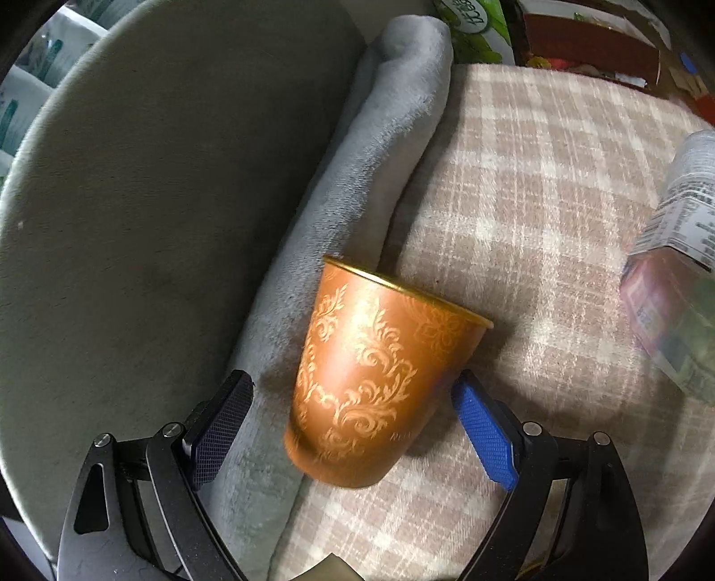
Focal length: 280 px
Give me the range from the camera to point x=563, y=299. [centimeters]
11.0 cm.
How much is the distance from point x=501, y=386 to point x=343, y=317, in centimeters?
I'd say 8.9 cm.
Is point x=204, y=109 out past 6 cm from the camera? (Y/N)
Y
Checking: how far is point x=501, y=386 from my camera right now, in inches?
The depth is 4.6 in.
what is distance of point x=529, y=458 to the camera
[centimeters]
Depth: 5.6 cm.
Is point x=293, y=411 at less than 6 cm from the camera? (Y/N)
N
